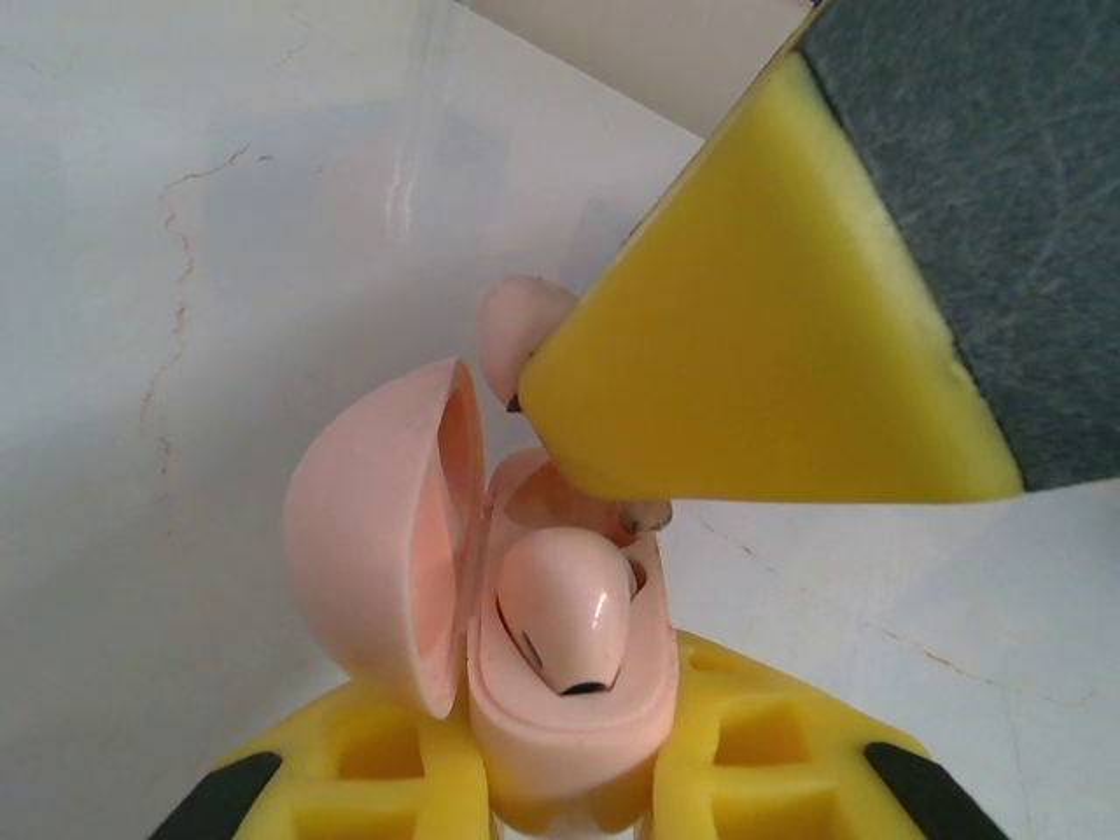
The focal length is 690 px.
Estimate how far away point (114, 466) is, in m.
0.184
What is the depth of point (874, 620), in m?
0.240
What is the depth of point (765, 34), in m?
0.613
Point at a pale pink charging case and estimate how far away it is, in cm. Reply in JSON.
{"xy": [394, 534], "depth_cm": 5.6}
